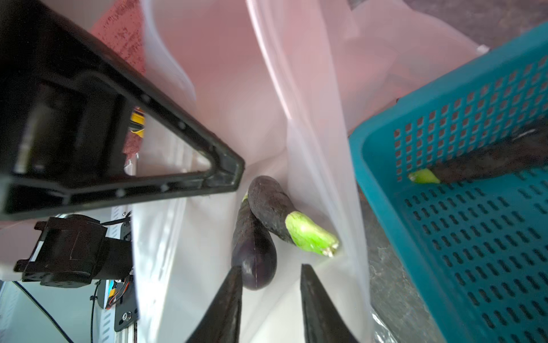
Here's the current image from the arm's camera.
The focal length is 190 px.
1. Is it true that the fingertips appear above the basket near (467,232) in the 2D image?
no
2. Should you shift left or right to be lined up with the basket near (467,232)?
right
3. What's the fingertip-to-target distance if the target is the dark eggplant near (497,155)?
roughly 24.3 centimetres
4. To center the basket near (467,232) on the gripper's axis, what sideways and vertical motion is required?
19.6 centimetres right and 5.3 centimetres down
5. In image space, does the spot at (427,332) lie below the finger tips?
yes
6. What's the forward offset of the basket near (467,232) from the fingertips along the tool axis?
roughly 8.5 centimetres
